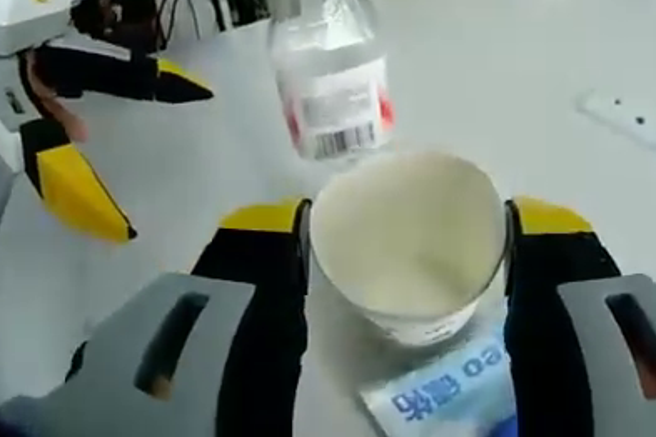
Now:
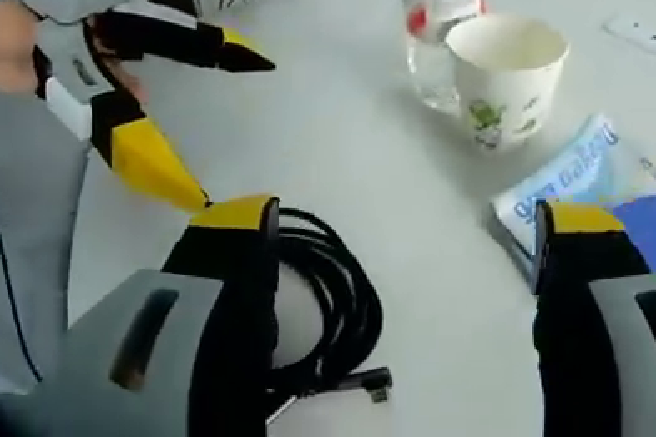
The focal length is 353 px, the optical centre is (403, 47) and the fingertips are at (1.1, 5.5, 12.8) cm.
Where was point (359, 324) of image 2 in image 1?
out of view
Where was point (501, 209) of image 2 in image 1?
[373, 401]
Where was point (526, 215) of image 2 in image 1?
[407, 410]
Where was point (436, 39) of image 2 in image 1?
[314, 155]
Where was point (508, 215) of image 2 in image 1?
[381, 407]
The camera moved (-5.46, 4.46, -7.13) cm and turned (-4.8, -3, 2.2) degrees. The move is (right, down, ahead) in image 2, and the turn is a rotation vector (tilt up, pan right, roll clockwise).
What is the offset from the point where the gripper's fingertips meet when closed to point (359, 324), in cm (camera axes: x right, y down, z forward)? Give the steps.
In image 1: out of view, so can't triangulate
Depth ≈ 12.7 cm
Right of the camera ≈ -2.1 cm
Down from the camera ≈ 13.0 cm
From the fingertips = (right, down, depth) − fingertips = (-2.1, 13.0, 12.7) − (1.1, 5.5, 12.8) = (-3.2, 7.5, -0.1) cm
Between the fingers? no
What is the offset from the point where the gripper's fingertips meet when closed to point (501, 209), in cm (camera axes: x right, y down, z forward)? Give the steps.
In image 1: (373, 401)
Lens distortion: too large to triangulate
Depth ≈ 16.9 cm
Right of the camera ≈ 5.2 cm
Down from the camera ≈ 8.6 cm
From the fingertips = (right, down, depth) − fingertips = (5.2, 8.6, 16.9) − (1.1, 5.5, 12.8) = (4.1, 3.1, 4.1) cm
Between the fingers? no
